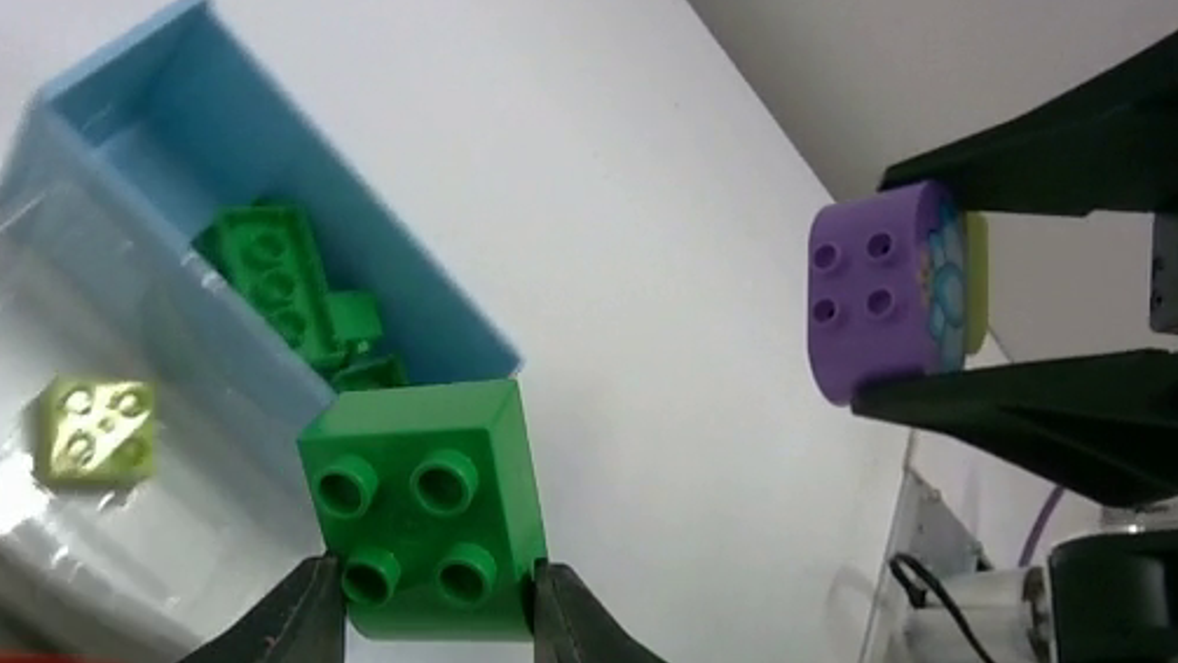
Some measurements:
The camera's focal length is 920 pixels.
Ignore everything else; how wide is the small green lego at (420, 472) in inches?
1.4
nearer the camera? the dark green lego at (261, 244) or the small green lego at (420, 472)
small green lego
